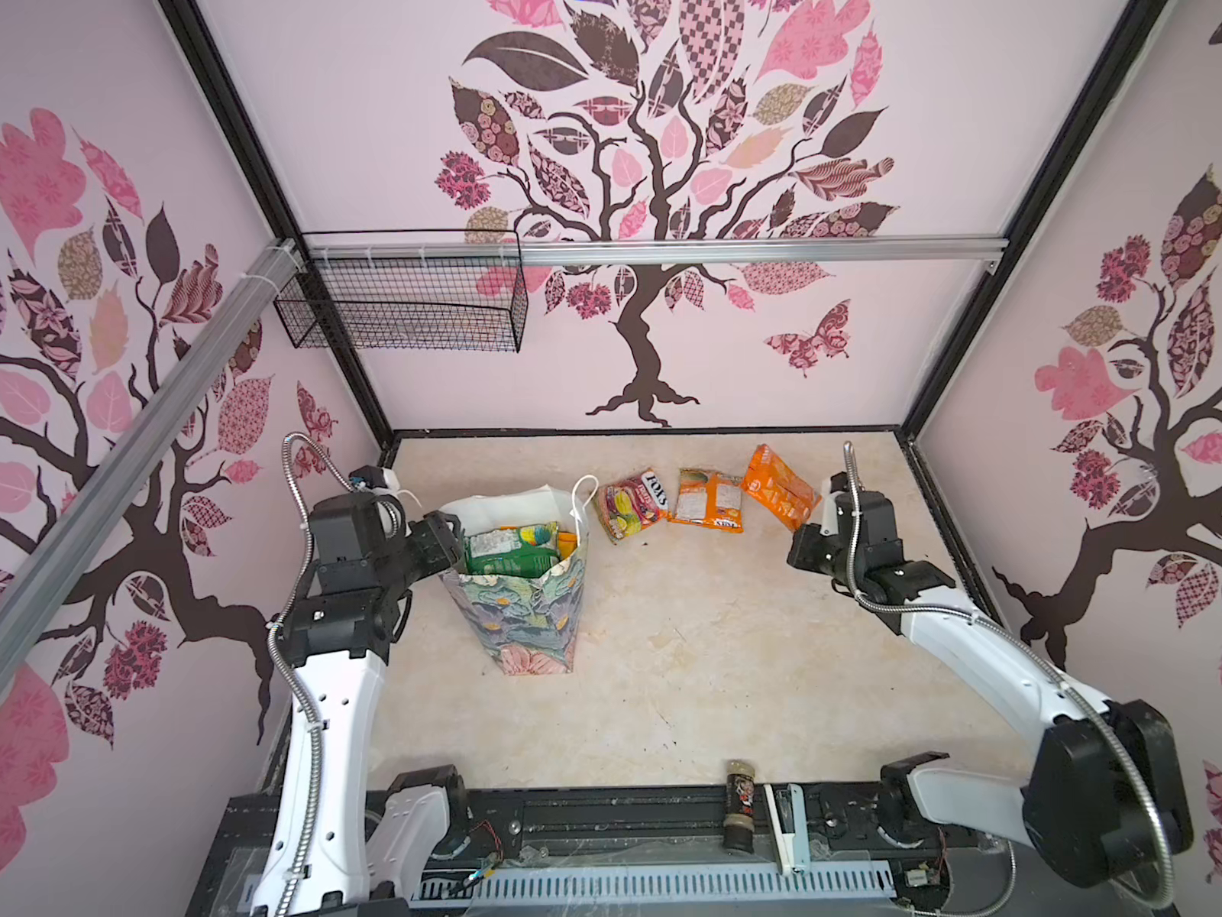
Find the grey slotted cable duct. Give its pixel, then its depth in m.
(630, 884), 0.713 m
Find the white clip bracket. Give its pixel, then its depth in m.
(795, 853), 0.707 m
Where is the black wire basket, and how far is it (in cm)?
(382, 287), 96.1 cm
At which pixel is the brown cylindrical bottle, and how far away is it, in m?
(738, 823), 0.733 m
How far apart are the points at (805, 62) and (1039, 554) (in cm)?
78.7
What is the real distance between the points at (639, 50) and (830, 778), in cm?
104.0
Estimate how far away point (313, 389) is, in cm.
97.8
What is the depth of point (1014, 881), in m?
0.726
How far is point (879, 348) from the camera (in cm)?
116.1
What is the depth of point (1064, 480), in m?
0.850
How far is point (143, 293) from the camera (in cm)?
64.3
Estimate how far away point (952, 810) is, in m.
0.595
